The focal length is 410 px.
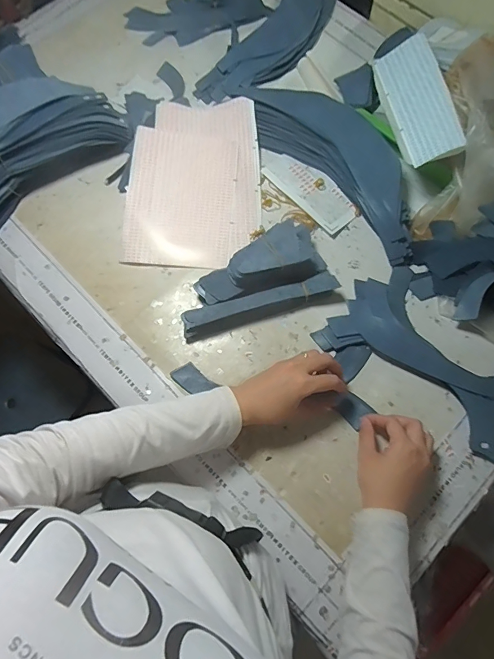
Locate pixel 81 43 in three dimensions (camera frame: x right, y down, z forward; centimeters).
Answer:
(-28.2, -48.7, 69.8)

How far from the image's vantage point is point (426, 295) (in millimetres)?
550

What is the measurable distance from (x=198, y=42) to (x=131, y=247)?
38.9cm

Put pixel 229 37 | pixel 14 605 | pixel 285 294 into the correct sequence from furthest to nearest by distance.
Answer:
pixel 229 37 > pixel 285 294 > pixel 14 605

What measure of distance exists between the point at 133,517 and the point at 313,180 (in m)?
0.495

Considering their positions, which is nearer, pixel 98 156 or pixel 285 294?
pixel 285 294

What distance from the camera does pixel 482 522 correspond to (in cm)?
100.3

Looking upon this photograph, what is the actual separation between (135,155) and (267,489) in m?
0.479

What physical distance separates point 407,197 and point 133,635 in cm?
58.7

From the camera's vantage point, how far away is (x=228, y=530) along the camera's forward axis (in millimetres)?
382

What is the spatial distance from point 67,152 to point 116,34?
0.287 meters

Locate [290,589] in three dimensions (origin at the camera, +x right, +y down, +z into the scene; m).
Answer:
(0.048, 0.284, 0.446)

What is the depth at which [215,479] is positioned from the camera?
1.574 feet

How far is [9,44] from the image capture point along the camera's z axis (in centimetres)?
57.2

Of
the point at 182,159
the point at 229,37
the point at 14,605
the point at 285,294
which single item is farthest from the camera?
the point at 229,37

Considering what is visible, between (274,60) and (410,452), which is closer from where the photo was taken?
(410,452)

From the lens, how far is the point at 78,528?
0.226 meters

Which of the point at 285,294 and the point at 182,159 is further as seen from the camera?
the point at 182,159

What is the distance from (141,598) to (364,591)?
255 millimetres

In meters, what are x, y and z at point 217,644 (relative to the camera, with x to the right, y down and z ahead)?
(-0.014, 0.157, 0.204)

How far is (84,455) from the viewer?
0.372 meters

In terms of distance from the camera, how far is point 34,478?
0.344 metres

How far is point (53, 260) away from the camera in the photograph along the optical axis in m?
0.571
